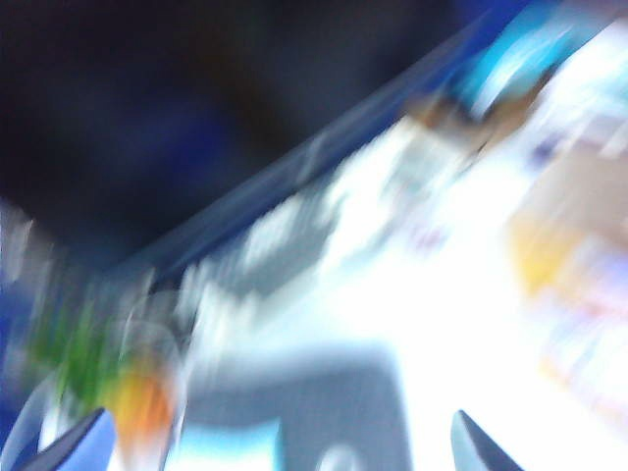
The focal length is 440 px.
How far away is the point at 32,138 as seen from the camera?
39.3 centimetres

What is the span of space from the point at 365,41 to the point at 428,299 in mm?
318

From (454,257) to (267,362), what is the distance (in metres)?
0.276

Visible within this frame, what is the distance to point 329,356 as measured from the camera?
52.8cm

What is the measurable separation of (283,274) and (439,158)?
0.940ft

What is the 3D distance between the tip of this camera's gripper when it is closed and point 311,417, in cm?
41.7

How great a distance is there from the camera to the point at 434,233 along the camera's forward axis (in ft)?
2.012

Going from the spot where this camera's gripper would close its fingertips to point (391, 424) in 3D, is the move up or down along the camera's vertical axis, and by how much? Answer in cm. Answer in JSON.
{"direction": "down", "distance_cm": 15.1}

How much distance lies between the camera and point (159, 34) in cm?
40.3

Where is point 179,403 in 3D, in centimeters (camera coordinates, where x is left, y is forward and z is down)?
(17.5, 54.7, 20.4)

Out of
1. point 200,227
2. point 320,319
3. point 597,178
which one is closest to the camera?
point 597,178

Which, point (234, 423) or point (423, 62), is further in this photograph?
point (423, 62)

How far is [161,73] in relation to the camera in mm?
421

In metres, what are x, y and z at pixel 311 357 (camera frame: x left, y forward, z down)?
(0.013, 0.540, 0.147)

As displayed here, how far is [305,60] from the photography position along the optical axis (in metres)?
0.493

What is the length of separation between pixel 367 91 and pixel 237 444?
43.2cm

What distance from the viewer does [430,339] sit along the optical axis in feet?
1.702

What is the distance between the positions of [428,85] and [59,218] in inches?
23.41

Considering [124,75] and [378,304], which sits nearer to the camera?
[124,75]

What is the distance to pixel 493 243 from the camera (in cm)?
57.7

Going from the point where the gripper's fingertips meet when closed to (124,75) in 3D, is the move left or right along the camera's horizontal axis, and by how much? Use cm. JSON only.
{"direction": "left", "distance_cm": 17.0}

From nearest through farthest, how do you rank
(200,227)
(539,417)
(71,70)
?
(71,70) → (539,417) → (200,227)

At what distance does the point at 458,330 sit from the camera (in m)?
0.515

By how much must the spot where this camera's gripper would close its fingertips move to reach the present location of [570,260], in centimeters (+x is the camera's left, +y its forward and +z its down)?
(-14.6, 15.3, -2.5)

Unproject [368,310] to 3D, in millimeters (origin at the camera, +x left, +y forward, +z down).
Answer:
(-59, 574, 95)

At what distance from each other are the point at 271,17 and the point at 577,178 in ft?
1.063

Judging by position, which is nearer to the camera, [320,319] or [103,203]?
[103,203]
